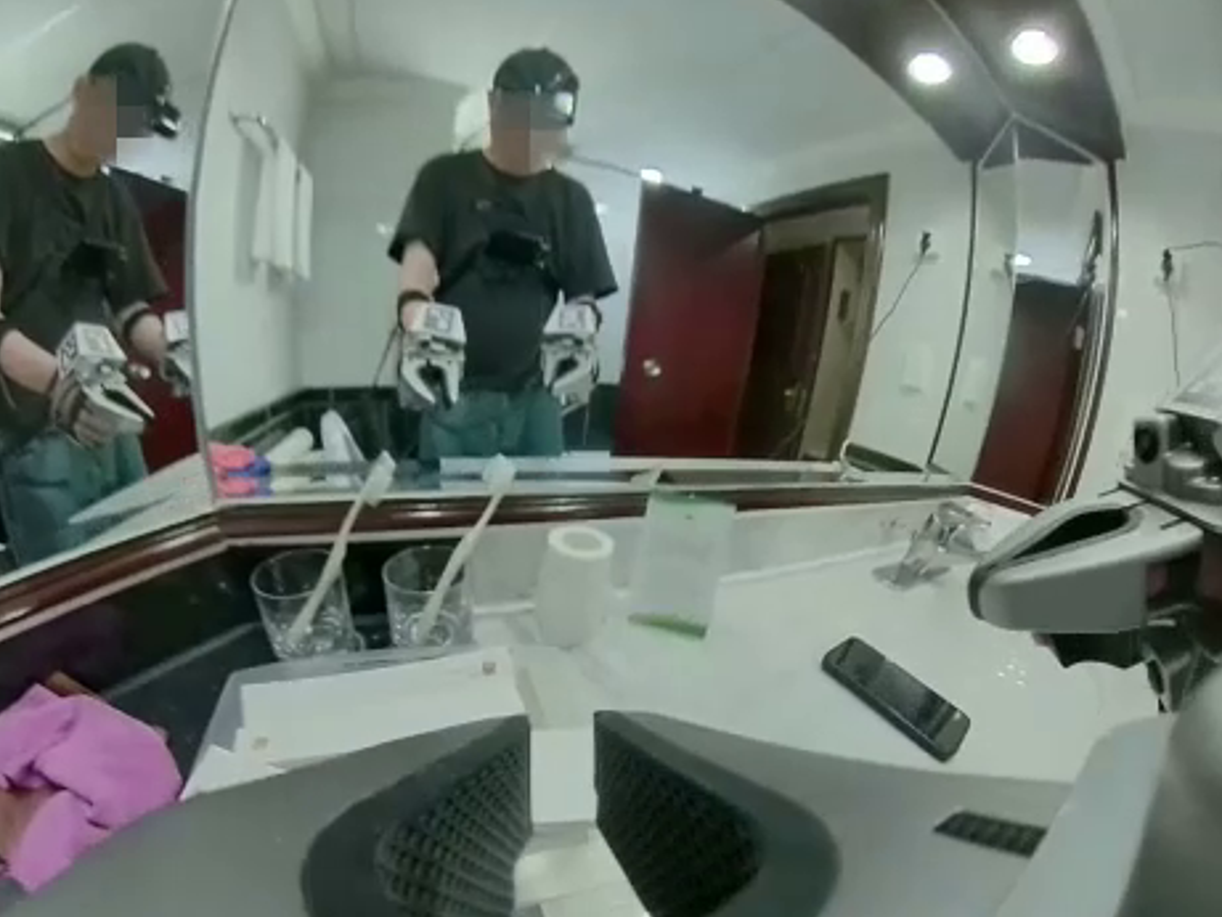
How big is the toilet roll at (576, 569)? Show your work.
True size ≈ 12.4 cm
Opposite edges: (567, 647), (582, 524)
Size in the image = √((582 - 567)² + (647 - 524)²) = 124 px
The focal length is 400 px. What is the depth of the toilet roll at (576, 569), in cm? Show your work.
Distance from the camera = focal length · true size / size in the image = 400 · 12.4 / 124 = 40.0 cm
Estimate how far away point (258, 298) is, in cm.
91.1
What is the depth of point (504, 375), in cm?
95.0
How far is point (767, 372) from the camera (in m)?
2.193
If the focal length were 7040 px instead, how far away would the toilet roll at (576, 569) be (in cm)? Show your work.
Distance from the camera = focal length · true size / size in the image = 7040 · 12.4 / 124 = 704.0 cm
